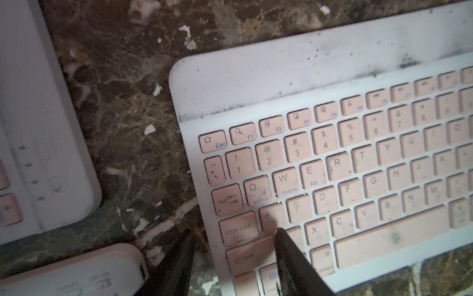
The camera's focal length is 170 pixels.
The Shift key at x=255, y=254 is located 1.6 cm from the end effector's fingertips.
